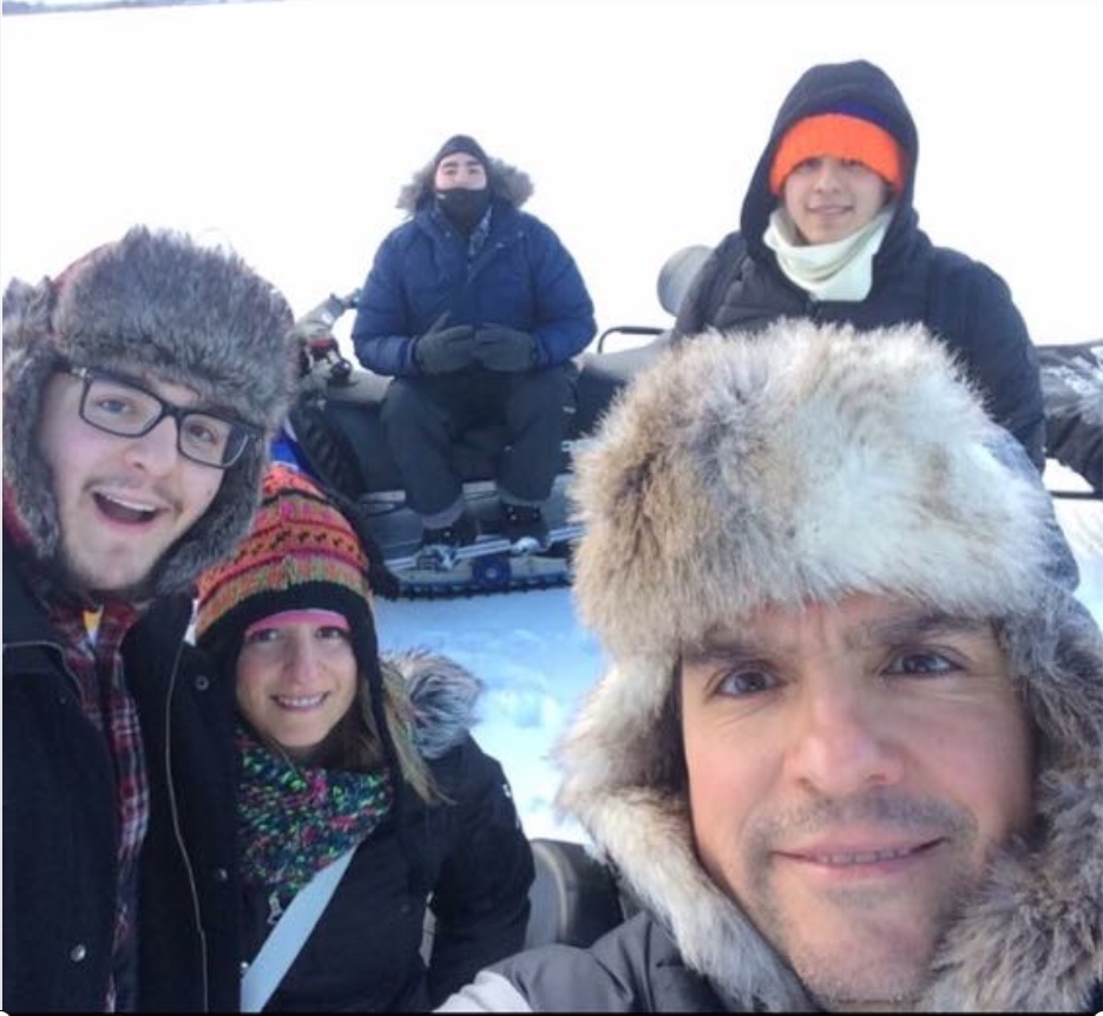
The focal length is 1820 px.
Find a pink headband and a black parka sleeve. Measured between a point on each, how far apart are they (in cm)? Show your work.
Pink headband: pixel (300, 620), depth ≈ 231.2 cm
Black parka sleeve: pixel (478, 873), depth ≈ 240.4 cm
Offset across the image ≈ 40.7 cm
Depth offset = 240.4 − 231.2 = 9.2 cm
Straight-line distance = √(offset across the image² + depth offset²) = √(40.7² + 9.2²) = 41.7 cm
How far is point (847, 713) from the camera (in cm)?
176.1
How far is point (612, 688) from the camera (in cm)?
192.9
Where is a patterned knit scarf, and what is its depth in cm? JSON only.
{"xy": [301, 818], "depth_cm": 222.4}
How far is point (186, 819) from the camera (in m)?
2.107
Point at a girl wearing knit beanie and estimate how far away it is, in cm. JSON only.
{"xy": [356, 777], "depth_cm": 230.8}
